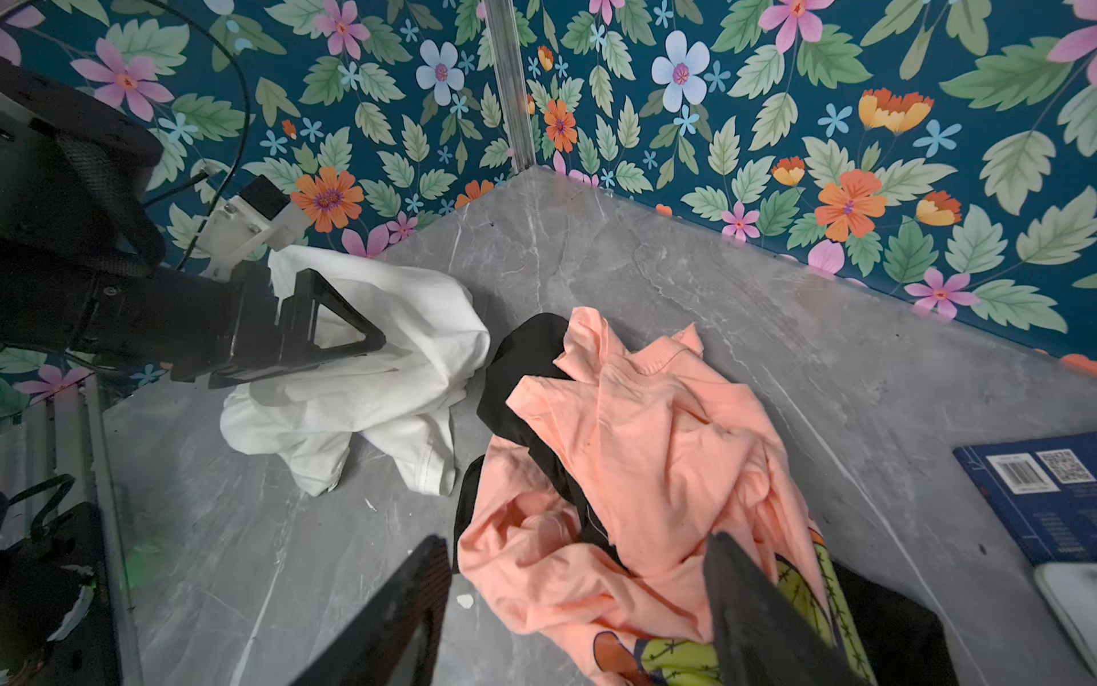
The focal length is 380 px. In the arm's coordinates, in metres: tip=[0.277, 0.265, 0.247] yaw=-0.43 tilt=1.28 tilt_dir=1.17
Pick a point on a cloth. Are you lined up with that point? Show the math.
Cloth: pixel (386, 394)
Spot straight below the gripper: (600, 664)
Gap right in the picture ≈ -0.184 m
Gap up in the picture ≈ 0.186 m
Picture right, in the arm's axes = (cos(yaw), sin(yaw)) = (cos(-0.43), sin(-0.43)) = (0.909, -0.417)
Picture up, in the arm's axes = (-sin(yaw), cos(yaw)) = (0.417, 0.909)
Move = gap right * picture right + gap up * picture up = -0.184 * (0.909, -0.417) + 0.186 * (0.417, 0.909) = (-0.090, 0.246) m
Target = tip + move = (0.277, 0.265) + (-0.090, 0.246) = (0.187, 0.511) m
Distance to move = sqrt((-0.090)^2 + 0.246^2) = 0.262 m
Lined up (within 0.02 m)? 0.262 >= 0.02, so no
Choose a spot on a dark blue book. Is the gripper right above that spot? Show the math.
Dark blue book: pixel (1026, 491)
Spot straight below the gripper: (600, 664)
Gap right in the picture ≈ 0.334 m
Gap up in the picture ≈ 0.097 m
Picture right, in the arm's axes = (cos(yaw), sin(yaw)) = (cos(-0.43), sin(-0.43)) = (0.909, -0.417)
Picture up, in the arm's axes = (-sin(yaw), cos(yaw)) = (0.417, 0.909)
Move = gap right * picture right + gap up * picture up = 0.334 * (0.909, -0.417) + 0.097 * (0.417, 0.909) = (0.344, -0.051) m
Target = tip + move = (0.277, 0.265) + (0.344, -0.051) = (0.621, 0.214) m
Distance to move = sqrt(0.344^2 + (-0.051)^2) = 0.348 m
Lined up (within 0.02 m)? 0.348 >= 0.02, so no
